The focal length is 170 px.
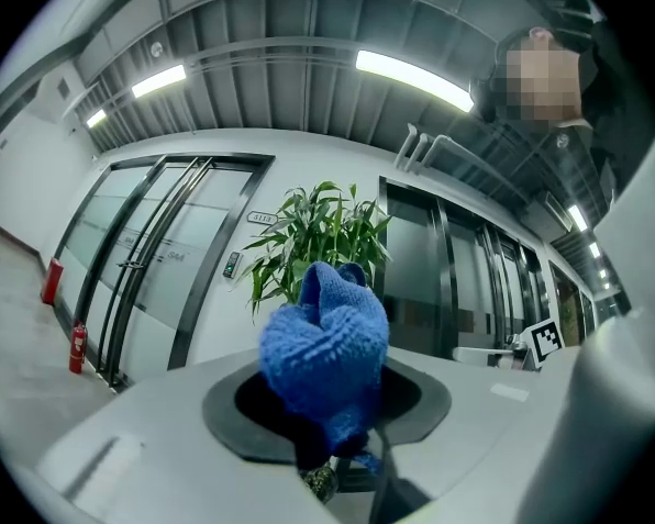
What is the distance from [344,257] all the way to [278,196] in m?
1.056

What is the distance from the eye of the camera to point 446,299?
3.915 ft

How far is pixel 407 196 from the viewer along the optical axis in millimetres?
1626

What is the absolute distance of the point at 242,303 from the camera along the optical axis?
0.999m

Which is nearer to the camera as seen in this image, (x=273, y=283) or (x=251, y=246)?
(x=251, y=246)

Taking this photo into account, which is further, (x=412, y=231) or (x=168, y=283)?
(x=412, y=231)

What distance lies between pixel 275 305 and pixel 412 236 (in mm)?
1334

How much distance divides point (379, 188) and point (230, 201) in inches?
56.64

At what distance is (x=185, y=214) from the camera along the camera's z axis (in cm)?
127.9

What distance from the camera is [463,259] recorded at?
56.64 inches

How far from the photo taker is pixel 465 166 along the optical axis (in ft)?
5.678

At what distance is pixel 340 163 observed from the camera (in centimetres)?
165.0

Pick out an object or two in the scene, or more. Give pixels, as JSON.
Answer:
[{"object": "bunched blue cloth", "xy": [324, 342]}]

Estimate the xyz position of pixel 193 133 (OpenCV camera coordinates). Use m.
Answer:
(-2.109, -2.059, 1.765)

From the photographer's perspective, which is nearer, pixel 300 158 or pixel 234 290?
pixel 234 290

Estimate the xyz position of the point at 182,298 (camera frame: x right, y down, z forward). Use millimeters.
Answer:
(-1098, 279, 999)

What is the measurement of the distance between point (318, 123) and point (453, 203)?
6.394 feet

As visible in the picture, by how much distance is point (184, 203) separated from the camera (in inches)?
52.01
